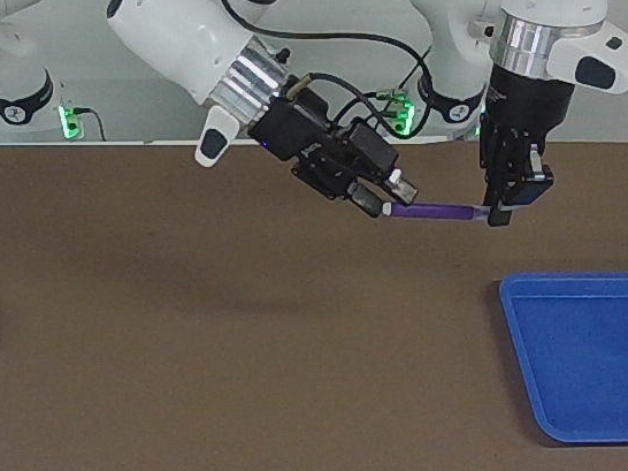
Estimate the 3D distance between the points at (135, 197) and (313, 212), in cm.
29.6
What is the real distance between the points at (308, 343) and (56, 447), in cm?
37.2
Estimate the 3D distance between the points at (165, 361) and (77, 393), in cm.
12.6
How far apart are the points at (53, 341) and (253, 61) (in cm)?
53.4
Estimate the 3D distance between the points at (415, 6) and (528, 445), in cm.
72.6
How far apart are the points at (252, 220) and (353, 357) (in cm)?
28.7
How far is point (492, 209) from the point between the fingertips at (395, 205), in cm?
10.1
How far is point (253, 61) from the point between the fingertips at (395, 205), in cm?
21.4
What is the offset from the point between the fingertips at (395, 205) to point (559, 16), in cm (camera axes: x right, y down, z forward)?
9.6, -13.5, -17.5
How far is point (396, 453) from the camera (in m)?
0.92
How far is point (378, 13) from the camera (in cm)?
176.7
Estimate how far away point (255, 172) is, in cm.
120.8
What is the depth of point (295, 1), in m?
1.74
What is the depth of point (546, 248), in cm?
111.4
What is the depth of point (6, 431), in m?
0.93
